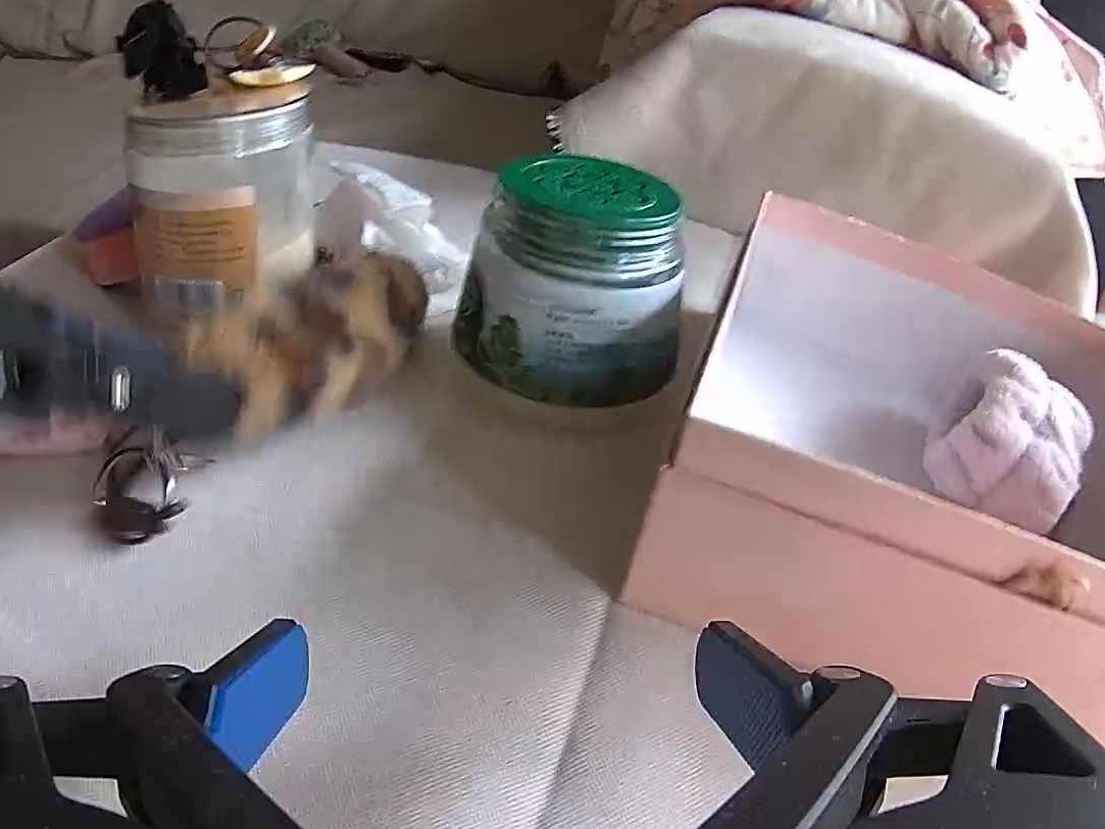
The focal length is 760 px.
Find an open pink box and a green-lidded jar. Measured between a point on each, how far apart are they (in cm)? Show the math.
Open pink box: pixel (897, 580), depth ≈ 17.3 cm
Green-lidded jar: pixel (573, 283), depth ≈ 24.2 cm
Offset across the image ≈ 11.6 cm
Depth offset = 24.2 - 17.3 = 6.9 cm
Straight-line distance = √(offset across the image² + depth offset²) = √(11.6² + 6.9²) = 13.5 cm
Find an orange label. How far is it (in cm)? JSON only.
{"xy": [219, 202], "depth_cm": 25.0}
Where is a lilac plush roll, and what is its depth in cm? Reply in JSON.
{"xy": [1009, 440], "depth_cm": 22.5}
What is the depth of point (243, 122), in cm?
23.9
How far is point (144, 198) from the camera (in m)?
0.250
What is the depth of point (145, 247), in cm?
26.3
